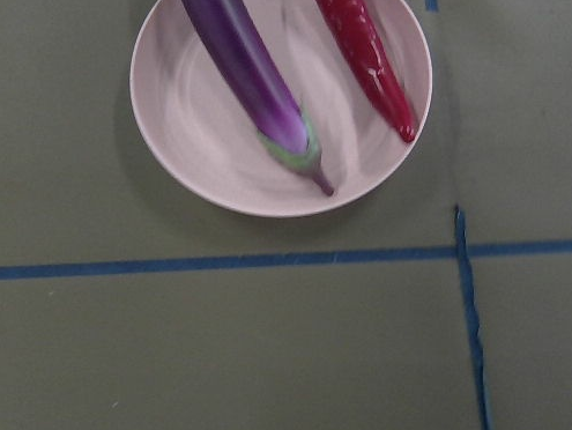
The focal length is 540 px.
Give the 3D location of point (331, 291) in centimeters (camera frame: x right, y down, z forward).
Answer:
(3.4, 5.8, 40.7)

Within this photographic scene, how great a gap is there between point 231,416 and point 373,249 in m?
0.162

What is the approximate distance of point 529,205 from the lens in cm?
41.7

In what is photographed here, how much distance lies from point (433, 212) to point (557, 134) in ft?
0.387

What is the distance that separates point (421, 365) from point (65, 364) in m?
0.263

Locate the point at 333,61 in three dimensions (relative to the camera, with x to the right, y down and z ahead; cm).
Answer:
(3.8, -12.5, 43.6)

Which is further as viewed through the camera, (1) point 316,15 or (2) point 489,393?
(1) point 316,15

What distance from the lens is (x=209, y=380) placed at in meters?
0.396

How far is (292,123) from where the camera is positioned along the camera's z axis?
390 mm

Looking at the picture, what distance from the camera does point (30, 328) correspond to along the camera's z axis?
40.5 centimetres

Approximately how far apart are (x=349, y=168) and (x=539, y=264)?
0.159 metres

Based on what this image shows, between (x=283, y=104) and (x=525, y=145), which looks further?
(x=525, y=145)

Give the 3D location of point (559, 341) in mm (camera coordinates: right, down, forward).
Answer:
(200, 92, 397)

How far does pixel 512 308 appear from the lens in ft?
1.320

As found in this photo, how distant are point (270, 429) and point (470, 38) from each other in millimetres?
345

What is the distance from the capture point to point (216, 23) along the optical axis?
38.2 centimetres

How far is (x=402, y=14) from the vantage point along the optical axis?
1.371 feet

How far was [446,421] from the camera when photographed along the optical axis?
15.31 inches

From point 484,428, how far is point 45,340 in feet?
1.074

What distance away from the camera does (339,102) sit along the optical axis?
1.411ft

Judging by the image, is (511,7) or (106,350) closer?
(106,350)
